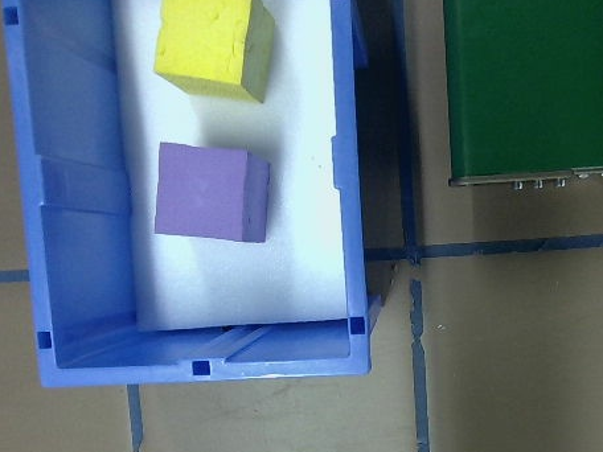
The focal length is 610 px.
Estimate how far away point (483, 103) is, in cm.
41.3
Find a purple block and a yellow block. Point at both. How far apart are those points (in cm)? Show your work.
Purple block: at (212, 189), depth ≈ 40.6 cm
Yellow block: at (212, 41), depth ≈ 39.3 cm
Difference across the image ≈ 9.3 cm
Depth difference = 40.6 - 39.3 = 1.3 cm
Straight-line distance = sqrt(difference across the image^2 + depth difference^2) = sqrt(9.3^2 + 1.3^2) = 9.4 cm
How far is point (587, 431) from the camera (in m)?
0.505
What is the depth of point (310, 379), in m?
0.514
